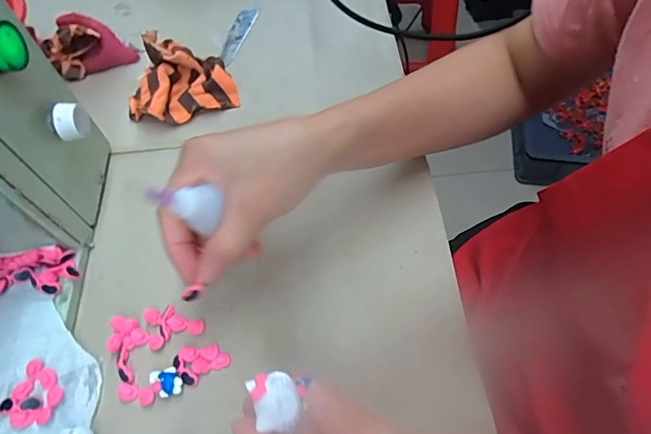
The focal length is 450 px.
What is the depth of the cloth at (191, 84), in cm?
43.2
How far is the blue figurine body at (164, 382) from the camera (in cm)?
29.0
